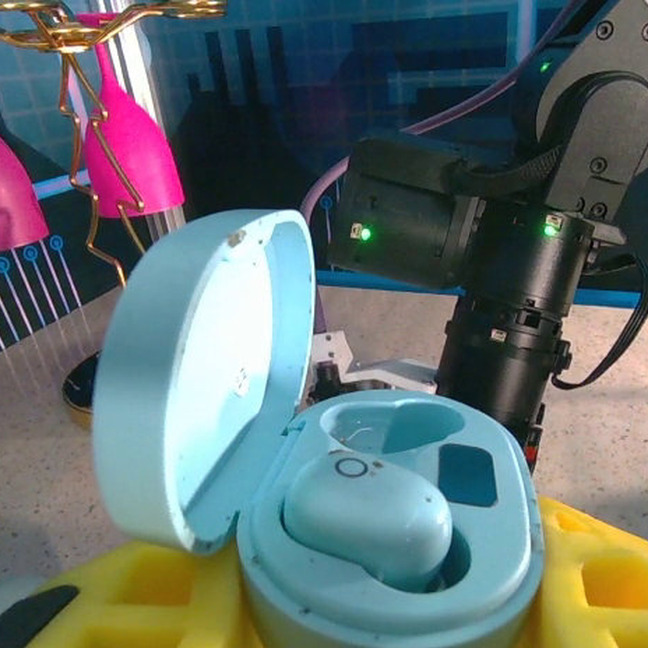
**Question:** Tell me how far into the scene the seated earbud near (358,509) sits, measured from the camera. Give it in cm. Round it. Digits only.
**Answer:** 7

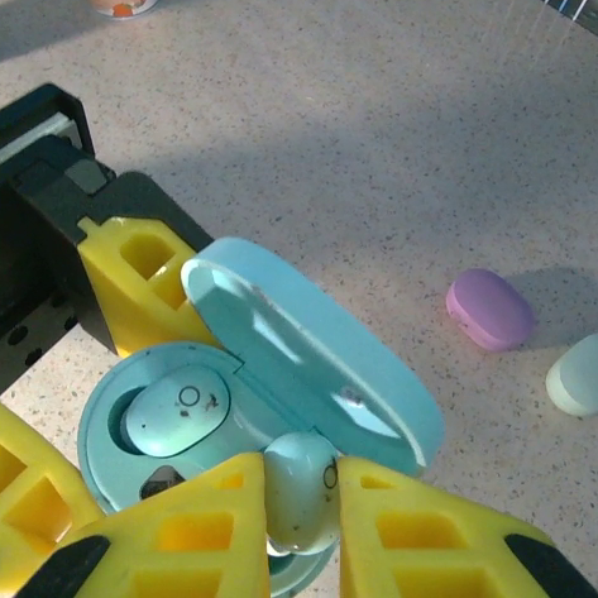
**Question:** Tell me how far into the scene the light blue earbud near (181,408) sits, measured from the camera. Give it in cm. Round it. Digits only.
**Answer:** 10

